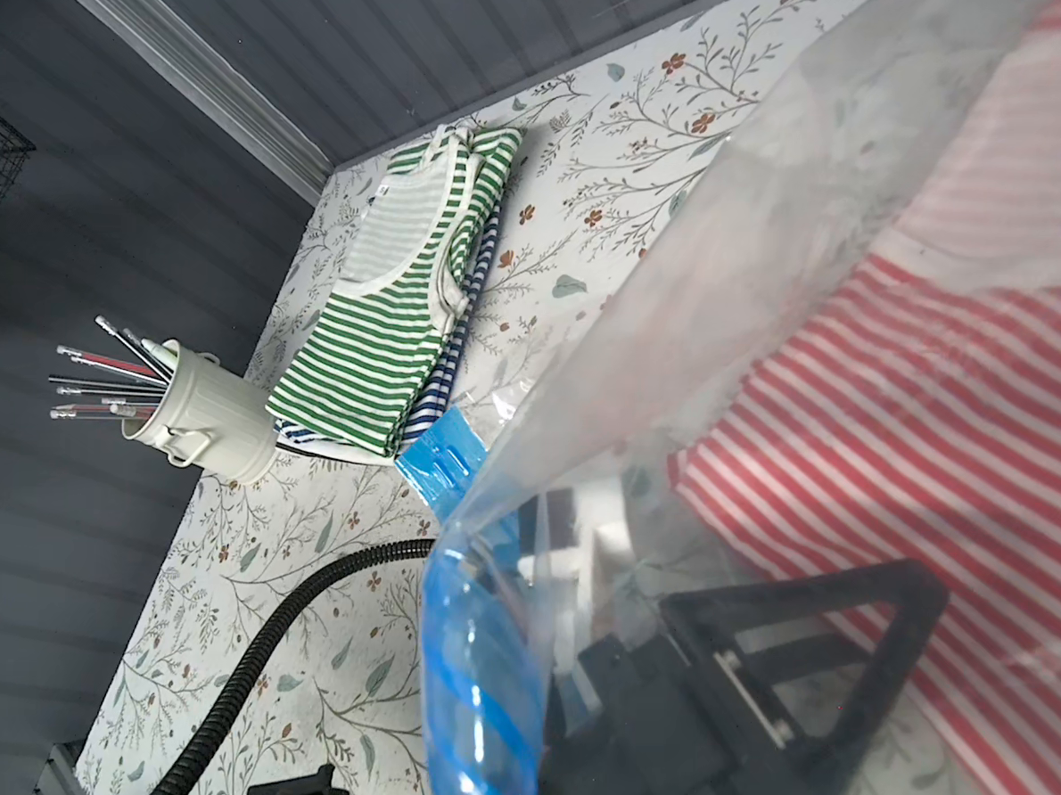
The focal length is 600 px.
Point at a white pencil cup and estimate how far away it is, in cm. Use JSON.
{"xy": [214, 427], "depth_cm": 53.7}
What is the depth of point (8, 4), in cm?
58.0
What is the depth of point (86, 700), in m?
0.671
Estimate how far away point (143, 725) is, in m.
0.557
